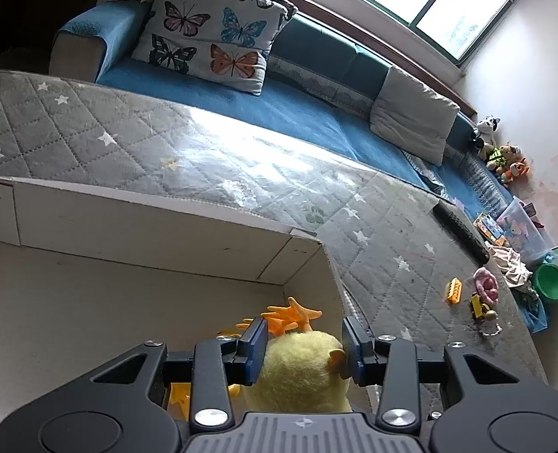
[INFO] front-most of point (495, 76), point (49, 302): Point (49, 302)
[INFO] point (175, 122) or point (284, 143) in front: Point (175, 122)
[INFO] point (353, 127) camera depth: 64.9 in
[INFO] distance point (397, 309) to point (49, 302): 13.7 in
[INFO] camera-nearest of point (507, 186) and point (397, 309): Point (397, 309)
